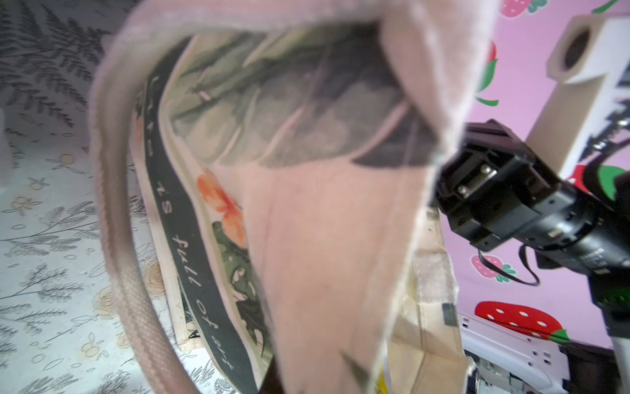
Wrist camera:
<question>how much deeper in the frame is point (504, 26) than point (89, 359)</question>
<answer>27.3 centimetres farther.</answer>
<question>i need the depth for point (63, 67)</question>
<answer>I'd say 18.3 centimetres.</answer>
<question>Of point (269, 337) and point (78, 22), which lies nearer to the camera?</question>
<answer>Looks like point (269, 337).</answer>
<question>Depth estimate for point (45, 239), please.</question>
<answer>It's about 17.7 centimetres away.</answer>
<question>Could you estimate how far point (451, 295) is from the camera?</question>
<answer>About 19.5 centimetres.</answer>
